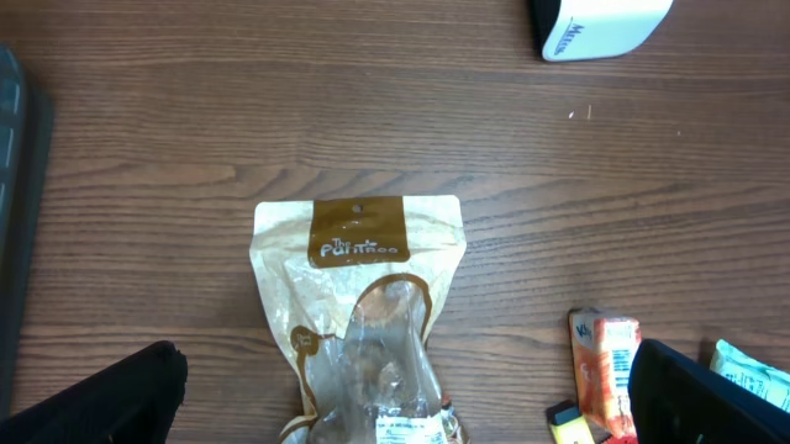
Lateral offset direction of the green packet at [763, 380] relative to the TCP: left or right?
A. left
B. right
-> B
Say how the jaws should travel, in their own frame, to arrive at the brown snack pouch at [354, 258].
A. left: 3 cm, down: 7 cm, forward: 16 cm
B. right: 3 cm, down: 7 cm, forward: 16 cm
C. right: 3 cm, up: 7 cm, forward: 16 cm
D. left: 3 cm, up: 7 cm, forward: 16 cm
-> A
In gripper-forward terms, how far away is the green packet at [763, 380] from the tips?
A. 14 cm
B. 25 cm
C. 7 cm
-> A
